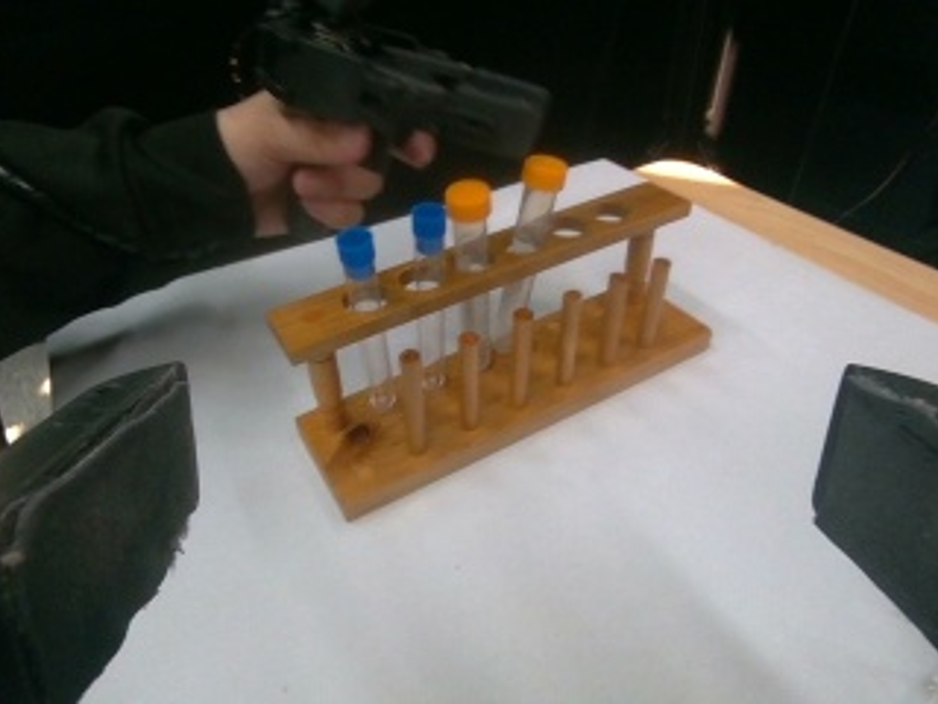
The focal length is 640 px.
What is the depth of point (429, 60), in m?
0.317
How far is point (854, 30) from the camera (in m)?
1.216
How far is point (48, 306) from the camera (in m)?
0.335
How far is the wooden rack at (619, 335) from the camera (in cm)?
34.2
